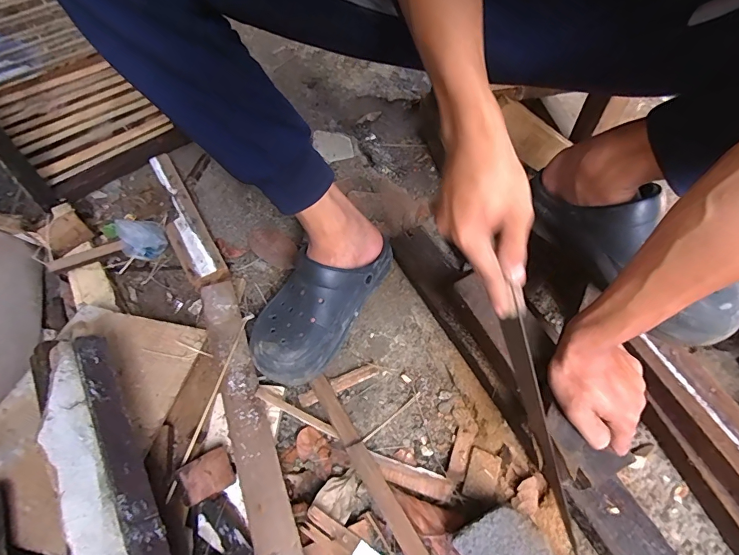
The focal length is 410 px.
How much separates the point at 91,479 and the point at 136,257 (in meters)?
0.373

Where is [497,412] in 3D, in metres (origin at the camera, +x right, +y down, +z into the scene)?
(0.167, 0.176, 0.542)

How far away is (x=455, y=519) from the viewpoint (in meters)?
0.481

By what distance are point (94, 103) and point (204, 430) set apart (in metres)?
0.675

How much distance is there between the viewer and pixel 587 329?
1.247 ft

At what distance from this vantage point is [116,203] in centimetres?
73.1

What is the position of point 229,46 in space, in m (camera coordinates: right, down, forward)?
(-0.142, -0.235, 0.421)

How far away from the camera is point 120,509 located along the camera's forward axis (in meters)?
0.368

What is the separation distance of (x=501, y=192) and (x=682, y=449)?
1.329 ft

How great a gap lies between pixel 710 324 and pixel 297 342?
0.438m

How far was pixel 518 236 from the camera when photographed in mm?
347

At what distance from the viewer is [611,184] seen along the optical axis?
0.437 m

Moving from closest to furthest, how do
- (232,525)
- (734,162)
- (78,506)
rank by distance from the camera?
(734,162) → (78,506) → (232,525)

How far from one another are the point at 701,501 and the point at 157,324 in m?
0.704

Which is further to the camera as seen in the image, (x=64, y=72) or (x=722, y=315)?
(x=64, y=72)

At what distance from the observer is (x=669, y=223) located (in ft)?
1.031

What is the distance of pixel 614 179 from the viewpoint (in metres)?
0.433

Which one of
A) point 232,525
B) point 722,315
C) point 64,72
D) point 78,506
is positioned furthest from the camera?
point 64,72

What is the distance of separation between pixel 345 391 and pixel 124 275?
0.397 m

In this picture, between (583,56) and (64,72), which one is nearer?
(583,56)

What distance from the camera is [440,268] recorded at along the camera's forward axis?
601 millimetres

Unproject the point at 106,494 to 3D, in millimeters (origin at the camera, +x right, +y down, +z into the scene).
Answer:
(-238, 196, 375)
